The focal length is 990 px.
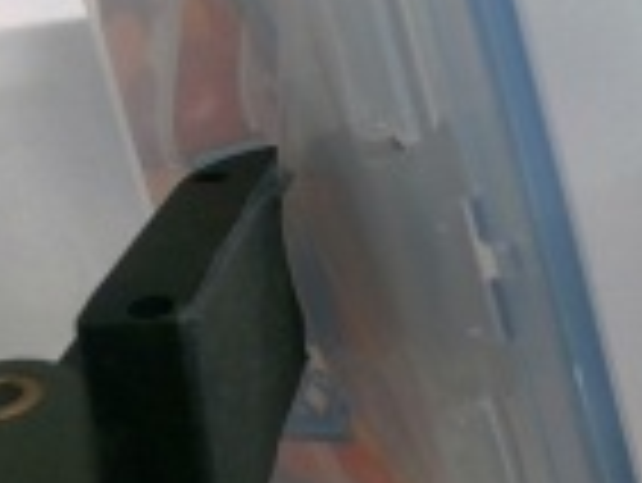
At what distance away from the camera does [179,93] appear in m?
0.119

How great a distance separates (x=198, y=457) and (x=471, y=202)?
3.1 centimetres

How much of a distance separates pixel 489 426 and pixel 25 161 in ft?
0.273

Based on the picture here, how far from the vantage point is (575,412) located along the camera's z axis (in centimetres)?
8.6

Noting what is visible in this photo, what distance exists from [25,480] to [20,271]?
7.5 centimetres

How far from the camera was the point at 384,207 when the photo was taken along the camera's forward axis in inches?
3.61

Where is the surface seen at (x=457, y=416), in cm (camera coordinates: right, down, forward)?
(1.3, 1.7, 9.3)

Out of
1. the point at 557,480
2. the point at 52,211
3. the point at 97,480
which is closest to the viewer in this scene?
the point at 97,480

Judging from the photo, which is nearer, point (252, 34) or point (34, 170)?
point (252, 34)

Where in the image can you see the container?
(607, 47)

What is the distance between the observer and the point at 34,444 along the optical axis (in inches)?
2.80

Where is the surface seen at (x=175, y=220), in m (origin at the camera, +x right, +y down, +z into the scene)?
(-0.013, -0.002, 0.092)

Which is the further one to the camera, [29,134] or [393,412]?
[29,134]

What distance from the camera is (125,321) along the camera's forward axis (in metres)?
0.077

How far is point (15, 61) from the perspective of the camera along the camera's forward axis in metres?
0.151

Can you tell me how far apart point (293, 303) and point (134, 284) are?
25 millimetres

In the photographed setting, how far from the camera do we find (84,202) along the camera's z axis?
0.148 meters

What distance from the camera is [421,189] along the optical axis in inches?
3.48
